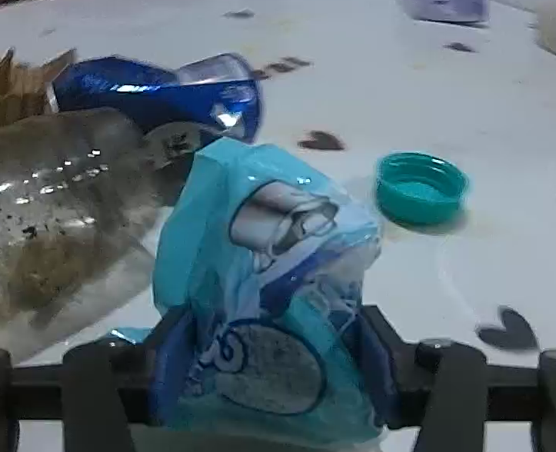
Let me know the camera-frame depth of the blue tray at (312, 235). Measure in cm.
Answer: not visible
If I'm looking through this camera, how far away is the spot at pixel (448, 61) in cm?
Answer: 51.3
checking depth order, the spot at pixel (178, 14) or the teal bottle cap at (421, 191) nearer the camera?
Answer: teal bottle cap at (421, 191)
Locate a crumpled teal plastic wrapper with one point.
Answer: (267, 299)
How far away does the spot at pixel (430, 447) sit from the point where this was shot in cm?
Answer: 6.8
